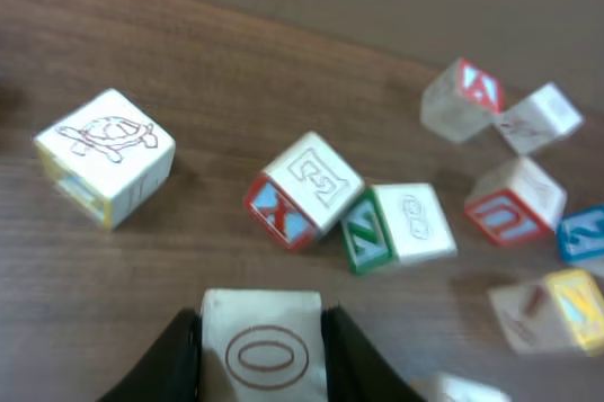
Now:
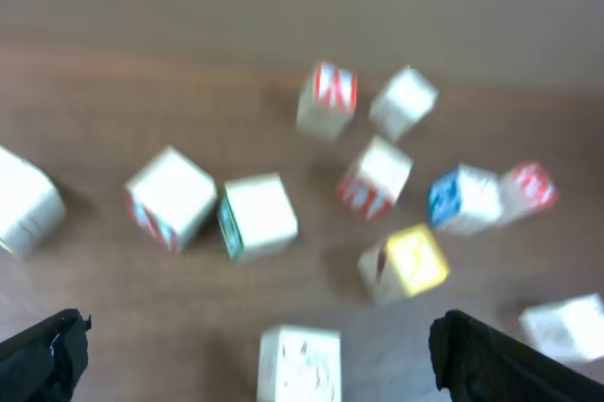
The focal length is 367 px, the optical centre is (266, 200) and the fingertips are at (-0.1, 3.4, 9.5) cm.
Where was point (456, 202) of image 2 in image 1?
out of view
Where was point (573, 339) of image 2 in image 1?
out of view
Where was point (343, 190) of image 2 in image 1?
[474, 205]
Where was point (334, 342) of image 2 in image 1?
[499, 398]
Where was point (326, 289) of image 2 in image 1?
[457, 322]
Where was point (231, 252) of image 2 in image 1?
[359, 259]
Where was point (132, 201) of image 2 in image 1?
[265, 183]
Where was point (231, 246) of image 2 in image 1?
[361, 252]
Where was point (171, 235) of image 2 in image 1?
[304, 230]
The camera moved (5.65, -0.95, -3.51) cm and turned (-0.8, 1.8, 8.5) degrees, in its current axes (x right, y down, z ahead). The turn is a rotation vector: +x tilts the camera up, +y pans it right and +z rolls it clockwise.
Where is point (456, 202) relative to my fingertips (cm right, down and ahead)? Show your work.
In image 1: out of view, so can't triangulate
Estimated depth: about 23.2 cm
Right of the camera = (x - centre x) * depth / focal length = (456 - 266) * 23.2 / 367 = 12.0 cm
Down from the camera = (y - centre y) * depth / focal length = (202 - 200) * 23.2 / 367 = 0.1 cm
Offset = (right, down, depth) - fingertips = (12.0, 0.1, 23.2) - (-0.1, 3.4, 9.5) = (12.1, -3.3, 13.7) cm
If I closed now, would that point be between the fingertips? no
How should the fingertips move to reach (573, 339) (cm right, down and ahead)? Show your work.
In image 1: out of view, so can't triangulate
Estimated depth: about 21.0 cm
Right of the camera: about 17.8 cm
Down from the camera: about 8.1 cm
Offset = (right, down, depth) - fingertips = (17.8, 8.1, 21.0) - (-0.1, 3.4, 9.5) = (17.9, 4.7, 11.5) cm
If I closed now, would that point be between the fingertips? no
